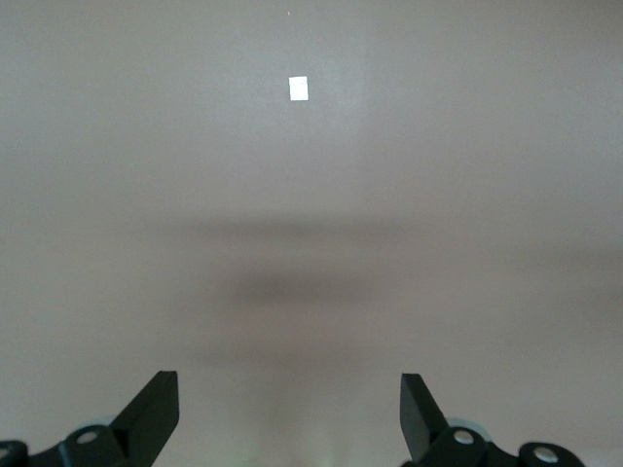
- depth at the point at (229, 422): 64.0 cm
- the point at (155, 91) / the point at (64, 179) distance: 18.3 cm
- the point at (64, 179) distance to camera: 53.2 cm
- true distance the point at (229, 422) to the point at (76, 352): 27.3 cm
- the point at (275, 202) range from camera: 54.9 cm
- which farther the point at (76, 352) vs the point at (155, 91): the point at (76, 352)
